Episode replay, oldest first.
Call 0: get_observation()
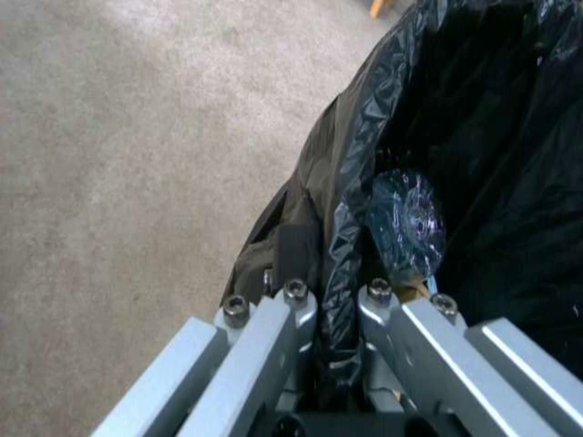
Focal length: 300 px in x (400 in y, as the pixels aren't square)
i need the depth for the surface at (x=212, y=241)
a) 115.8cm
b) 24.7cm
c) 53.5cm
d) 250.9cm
c)
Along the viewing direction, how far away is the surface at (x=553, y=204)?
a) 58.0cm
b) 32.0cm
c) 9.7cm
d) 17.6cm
d)
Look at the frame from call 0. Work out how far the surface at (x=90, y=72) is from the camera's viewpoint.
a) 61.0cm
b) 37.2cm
a)
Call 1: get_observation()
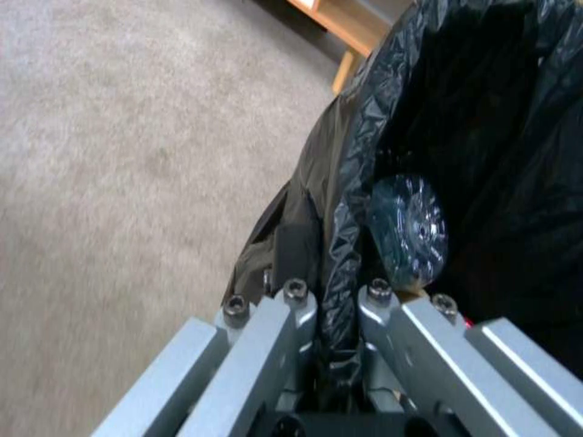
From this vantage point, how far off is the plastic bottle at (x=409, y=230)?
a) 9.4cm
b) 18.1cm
b)
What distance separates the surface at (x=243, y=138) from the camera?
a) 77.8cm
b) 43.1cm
a)
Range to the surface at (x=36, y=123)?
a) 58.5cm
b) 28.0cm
a)
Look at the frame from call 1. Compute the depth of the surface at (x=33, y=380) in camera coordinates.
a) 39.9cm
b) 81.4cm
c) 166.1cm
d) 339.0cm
a)
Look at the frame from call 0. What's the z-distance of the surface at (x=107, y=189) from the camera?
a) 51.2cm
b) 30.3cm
a)
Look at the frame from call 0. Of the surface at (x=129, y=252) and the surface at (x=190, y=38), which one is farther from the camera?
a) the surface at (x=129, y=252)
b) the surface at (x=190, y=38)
b)
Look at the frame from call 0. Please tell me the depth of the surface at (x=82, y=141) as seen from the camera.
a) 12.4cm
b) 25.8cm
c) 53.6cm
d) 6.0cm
c)
